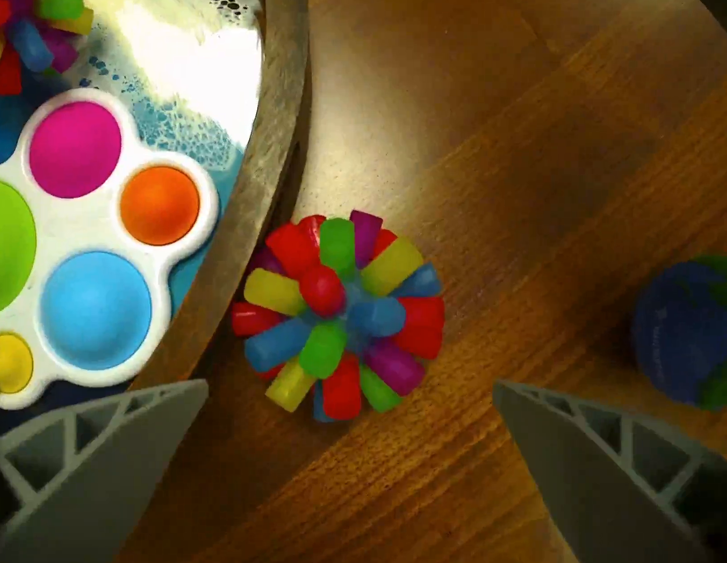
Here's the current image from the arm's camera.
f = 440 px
Give me the depth of the white bubble board @ x=66, y=245. Report lengths in cm.
=> Approx. 16.5 centimeters
what is distance of the surface at x=712, y=304 to the camera
Report lengths in cm.
=> Approx. 15.2 centimeters
Depth to the surface at x=446, y=196, please. Report lengths in cm.
=> Approx. 20.2 centimeters
What depth does the camera see the surface at x=422, y=268 at, in cm?
=> Approx. 15.5 centimeters
